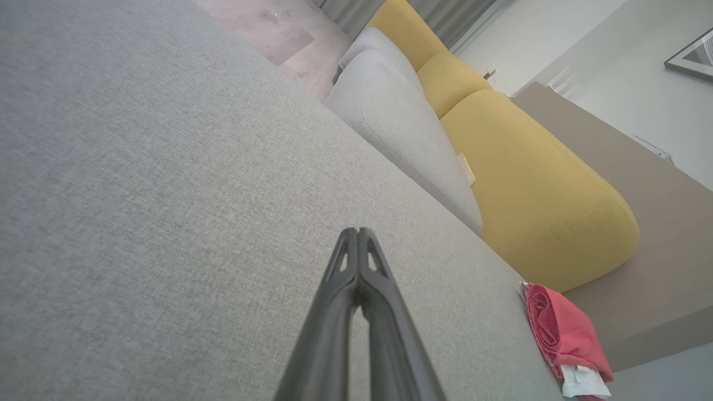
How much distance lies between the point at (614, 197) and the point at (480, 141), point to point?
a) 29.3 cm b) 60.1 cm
b
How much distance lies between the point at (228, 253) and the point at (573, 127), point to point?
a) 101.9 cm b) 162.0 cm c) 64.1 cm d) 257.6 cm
b
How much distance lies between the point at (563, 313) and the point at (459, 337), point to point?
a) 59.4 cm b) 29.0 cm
b
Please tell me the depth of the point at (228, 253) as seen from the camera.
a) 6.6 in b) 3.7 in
a
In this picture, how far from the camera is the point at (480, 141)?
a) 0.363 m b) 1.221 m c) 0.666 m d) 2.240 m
b
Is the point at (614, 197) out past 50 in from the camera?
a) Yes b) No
b
